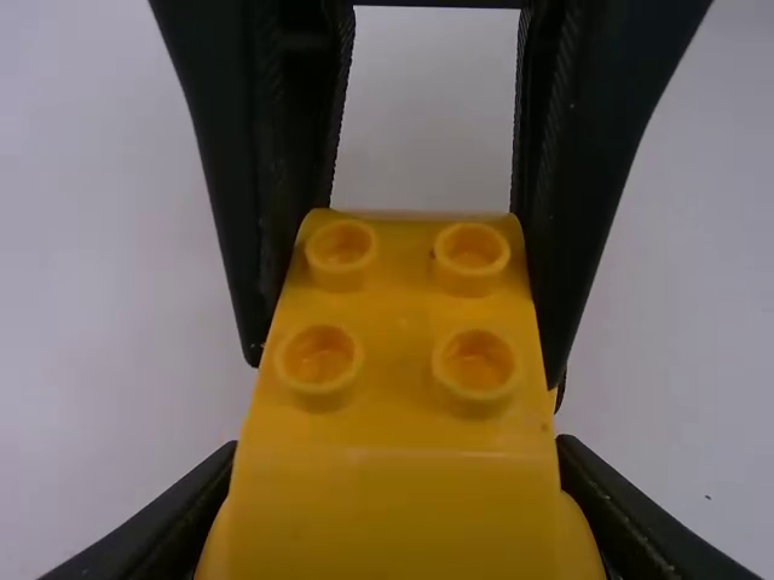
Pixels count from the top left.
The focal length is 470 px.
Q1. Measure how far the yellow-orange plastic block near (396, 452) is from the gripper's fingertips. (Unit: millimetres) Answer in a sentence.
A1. The distance separating the yellow-orange plastic block from the fingertips is 44 millimeters.

